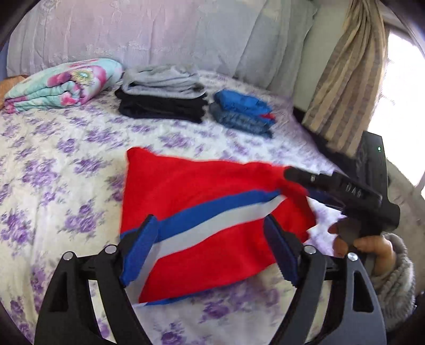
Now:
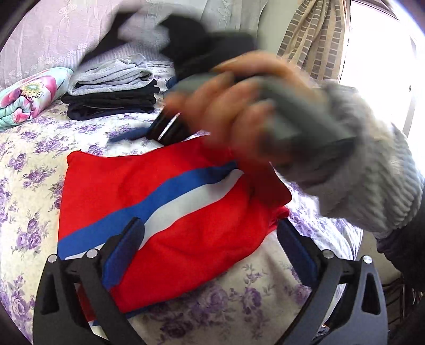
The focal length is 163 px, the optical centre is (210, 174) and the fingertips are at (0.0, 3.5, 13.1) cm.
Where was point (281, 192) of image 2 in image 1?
[308, 217]
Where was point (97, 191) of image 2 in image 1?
[158, 191]
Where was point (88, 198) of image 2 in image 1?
[149, 196]
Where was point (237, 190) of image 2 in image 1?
[279, 213]
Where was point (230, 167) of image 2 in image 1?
[277, 191]
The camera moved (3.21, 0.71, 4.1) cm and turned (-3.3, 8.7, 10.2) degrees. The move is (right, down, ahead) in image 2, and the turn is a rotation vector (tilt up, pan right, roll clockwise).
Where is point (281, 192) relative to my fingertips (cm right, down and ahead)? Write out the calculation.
Match in image 1: (308, 217)
Lens distortion: too large to triangulate
Depth ≈ 14.6 cm
Right of the camera ≈ 6.9 cm
Down from the camera ≈ 1.8 cm
From the fingertips = (right, down, depth) − fingertips = (6.9, 1.8, 14.6) − (0.0, 3.5, 13.1) = (6.9, -1.7, 1.5) cm
Between the fingers? no
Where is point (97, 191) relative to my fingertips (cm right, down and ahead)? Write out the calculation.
Match in image 1: (158, 191)
Lens distortion: too large to triangulate
Depth ≈ 12.7 cm
Right of the camera ≈ -10.7 cm
Down from the camera ≈ 1.6 cm
From the fingertips = (right, down, depth) − fingertips = (-10.7, 1.6, 12.7) − (0.0, 3.5, 13.1) = (-10.7, -1.9, -0.4) cm
Between the fingers? no
